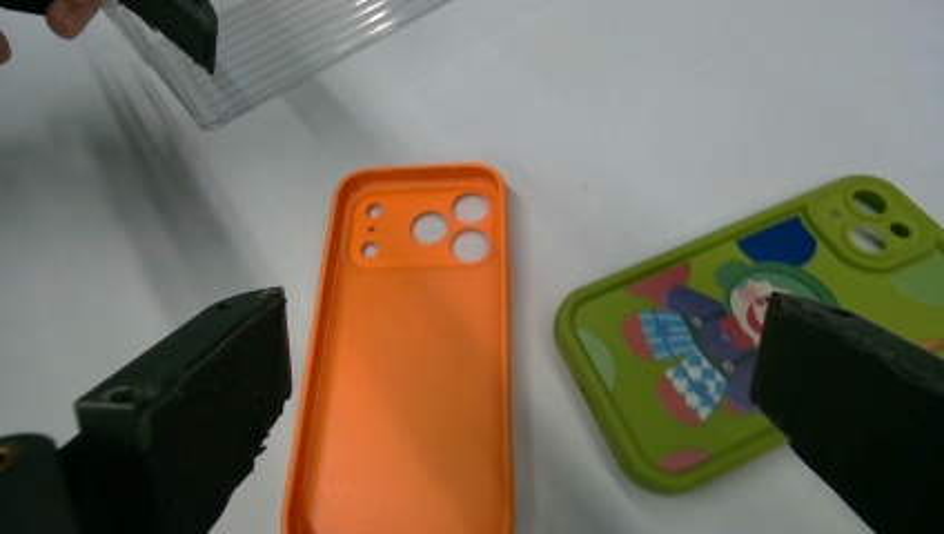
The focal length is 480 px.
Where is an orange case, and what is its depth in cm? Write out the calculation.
Position in the image: (401, 455)
Edge pixels: (310, 349), (506, 349)
Size in the image = 506 − 310 = 196 px
Actual size ≈ 7.5 cm
Distance from the camera = focal length × actual size ÷ size in the image = 480 × 7.5 ÷ 196 = 18.4 cm
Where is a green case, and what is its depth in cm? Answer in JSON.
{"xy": [657, 328], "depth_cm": 17.3}
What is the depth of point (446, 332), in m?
0.19
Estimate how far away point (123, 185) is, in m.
0.25
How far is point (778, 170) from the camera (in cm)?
21.1
